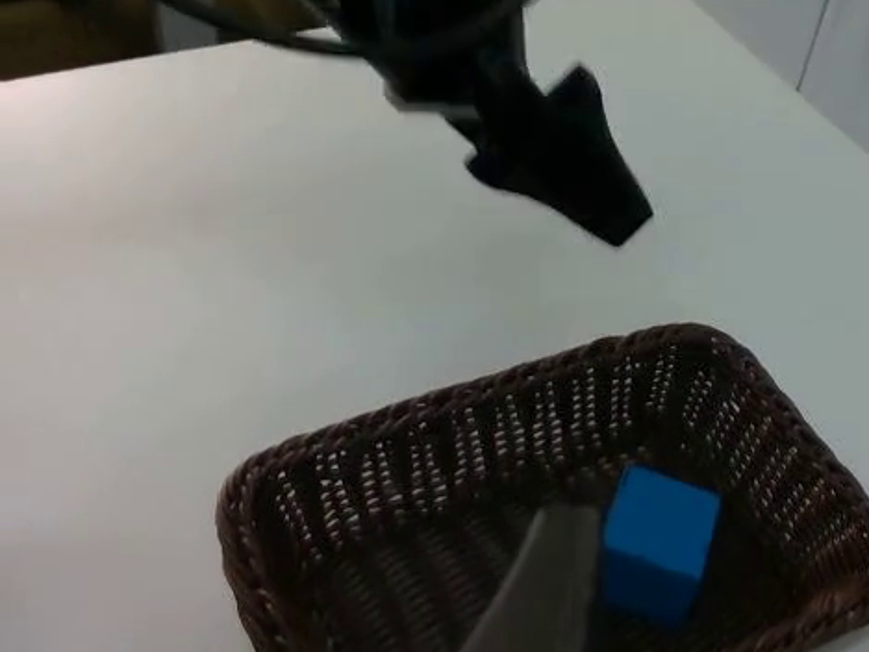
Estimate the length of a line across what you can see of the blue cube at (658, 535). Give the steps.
Real size: about 6.8 cm
Edge pixels: (633, 611), (677, 479)
Size in pixels = sqrt((677 - 633)^2 + (611 - 479)^2) = 139 px
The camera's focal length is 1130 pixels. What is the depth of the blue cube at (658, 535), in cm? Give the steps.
Distance from the camera = focal length * real size / size in pixels = 1130 * 6.8 / 139 = 55.3 cm
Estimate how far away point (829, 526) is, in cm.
58.2
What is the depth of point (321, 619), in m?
0.54
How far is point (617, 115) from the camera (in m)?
0.91
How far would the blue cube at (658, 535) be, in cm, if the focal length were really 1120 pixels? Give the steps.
Distance from the camera = focal length * real size / size in pixels = 1120 * 6.8 / 139 = 54.8 cm
